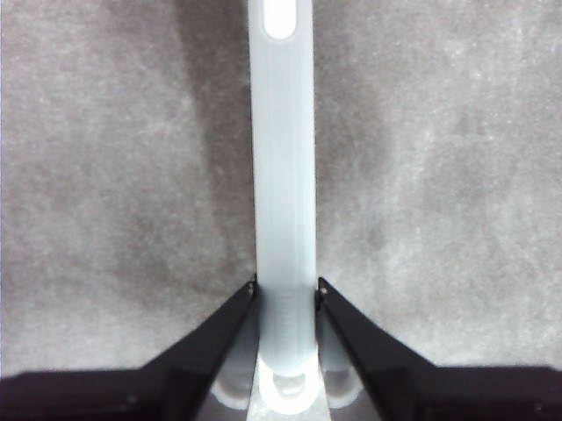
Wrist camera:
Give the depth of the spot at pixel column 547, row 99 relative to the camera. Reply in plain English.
That's 17.0 centimetres.
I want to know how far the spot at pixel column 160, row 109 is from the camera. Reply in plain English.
Maybe 15.1 centimetres.
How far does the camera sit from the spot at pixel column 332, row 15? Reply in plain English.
I'd estimate 15.9 centimetres.
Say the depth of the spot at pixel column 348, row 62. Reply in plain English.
I'd estimate 16.0 centimetres.
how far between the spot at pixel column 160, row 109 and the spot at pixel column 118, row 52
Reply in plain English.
Approximately 2.6 centimetres.
